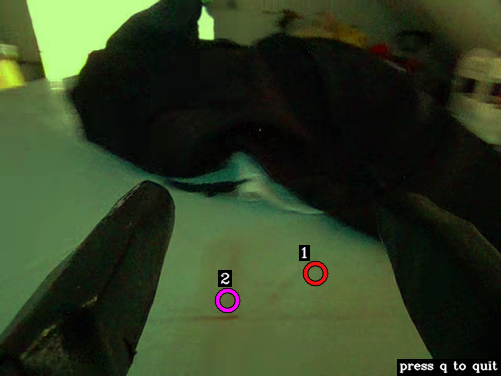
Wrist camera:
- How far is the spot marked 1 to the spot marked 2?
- 5 centimeters.
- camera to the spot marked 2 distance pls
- 15 centimeters.
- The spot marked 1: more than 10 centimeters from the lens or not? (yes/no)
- Yes.
